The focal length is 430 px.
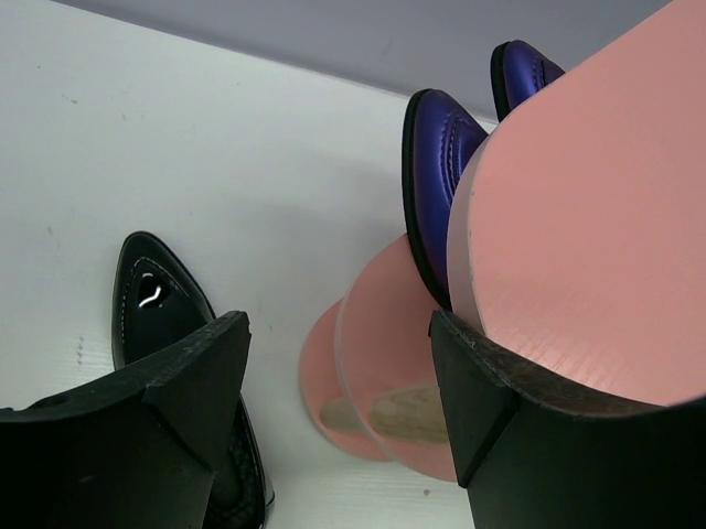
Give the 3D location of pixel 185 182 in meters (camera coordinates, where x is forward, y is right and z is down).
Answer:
(0.484, -0.191, -0.099)

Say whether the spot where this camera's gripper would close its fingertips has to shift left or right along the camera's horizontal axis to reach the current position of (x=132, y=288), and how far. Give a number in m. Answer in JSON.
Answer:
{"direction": "left", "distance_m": 0.202}

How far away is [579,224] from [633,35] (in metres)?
0.119

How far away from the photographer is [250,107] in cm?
53.7

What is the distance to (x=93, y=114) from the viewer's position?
18.75 inches

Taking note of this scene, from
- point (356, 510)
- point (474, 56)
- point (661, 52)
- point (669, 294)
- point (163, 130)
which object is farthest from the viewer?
point (474, 56)

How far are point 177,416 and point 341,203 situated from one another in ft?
1.502

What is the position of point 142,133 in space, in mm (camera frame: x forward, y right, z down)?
(486, -242, -155)

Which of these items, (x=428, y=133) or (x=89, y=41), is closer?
(x=428, y=133)

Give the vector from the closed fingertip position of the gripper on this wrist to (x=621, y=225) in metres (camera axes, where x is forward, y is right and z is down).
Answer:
(0.010, 0.105, -0.033)

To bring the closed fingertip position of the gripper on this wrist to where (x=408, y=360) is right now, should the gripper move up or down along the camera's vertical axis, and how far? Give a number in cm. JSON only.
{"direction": "down", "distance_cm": 4.5}

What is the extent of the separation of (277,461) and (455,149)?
33.5 centimetres

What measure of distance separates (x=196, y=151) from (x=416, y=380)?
14.69 inches

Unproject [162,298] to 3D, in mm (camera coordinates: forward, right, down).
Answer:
(402, -181, 26)

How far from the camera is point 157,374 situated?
0.292 feet

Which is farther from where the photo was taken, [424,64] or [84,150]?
[424,64]

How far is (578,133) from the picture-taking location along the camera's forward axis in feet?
0.557

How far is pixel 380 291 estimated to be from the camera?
302 millimetres

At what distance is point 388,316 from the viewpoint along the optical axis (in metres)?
0.298

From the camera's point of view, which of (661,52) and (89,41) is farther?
(89,41)

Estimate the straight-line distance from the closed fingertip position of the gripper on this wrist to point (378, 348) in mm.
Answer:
146

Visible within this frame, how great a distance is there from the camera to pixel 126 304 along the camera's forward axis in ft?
1.299

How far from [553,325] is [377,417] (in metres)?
0.151

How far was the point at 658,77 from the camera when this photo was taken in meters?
0.196

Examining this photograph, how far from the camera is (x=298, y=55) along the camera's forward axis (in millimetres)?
565

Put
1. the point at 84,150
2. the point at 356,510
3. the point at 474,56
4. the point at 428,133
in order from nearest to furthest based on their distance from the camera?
the point at 428,133 < the point at 356,510 < the point at 84,150 < the point at 474,56

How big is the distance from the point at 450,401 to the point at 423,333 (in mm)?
180
